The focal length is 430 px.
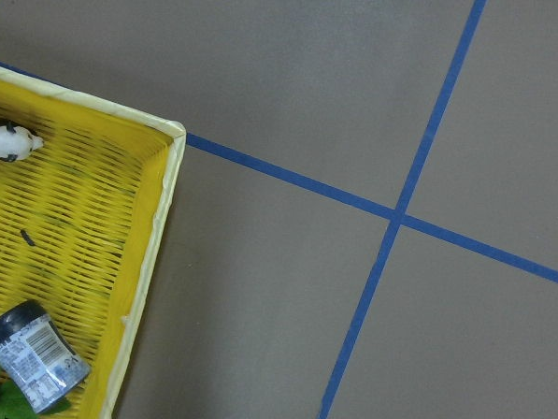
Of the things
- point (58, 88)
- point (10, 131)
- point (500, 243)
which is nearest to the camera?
point (58, 88)

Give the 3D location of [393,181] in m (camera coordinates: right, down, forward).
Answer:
(0.103, -0.025, 0.390)

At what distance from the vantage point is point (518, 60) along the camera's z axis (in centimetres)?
39.3

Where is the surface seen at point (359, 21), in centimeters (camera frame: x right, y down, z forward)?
(7.1, -16.7, 38.3)

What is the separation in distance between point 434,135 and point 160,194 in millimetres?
246

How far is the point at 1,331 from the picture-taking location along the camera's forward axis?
12.78 inches

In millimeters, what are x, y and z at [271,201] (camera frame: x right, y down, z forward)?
(-7, -7, 384)

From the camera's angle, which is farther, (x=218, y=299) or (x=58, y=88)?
(x=218, y=299)

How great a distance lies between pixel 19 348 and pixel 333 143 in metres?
0.302

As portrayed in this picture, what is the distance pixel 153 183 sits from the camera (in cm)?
32.5

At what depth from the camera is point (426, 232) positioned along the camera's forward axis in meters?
0.393

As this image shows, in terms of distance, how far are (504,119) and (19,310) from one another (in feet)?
1.452

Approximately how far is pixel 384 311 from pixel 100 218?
0.264 meters

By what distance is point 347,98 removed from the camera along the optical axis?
0.385 m

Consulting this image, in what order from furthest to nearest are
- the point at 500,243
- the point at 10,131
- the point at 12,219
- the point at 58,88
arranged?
the point at 500,243 > the point at 12,219 > the point at 10,131 > the point at 58,88

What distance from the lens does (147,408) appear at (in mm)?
384

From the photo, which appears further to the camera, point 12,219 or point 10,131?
point 12,219

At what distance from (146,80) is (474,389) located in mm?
408

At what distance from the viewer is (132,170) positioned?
1.198 ft

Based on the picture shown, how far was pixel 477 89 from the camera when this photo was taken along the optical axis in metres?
0.391

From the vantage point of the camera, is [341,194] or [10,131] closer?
[10,131]

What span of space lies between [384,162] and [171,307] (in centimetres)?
23.0

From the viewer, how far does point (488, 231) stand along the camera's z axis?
0.397 meters
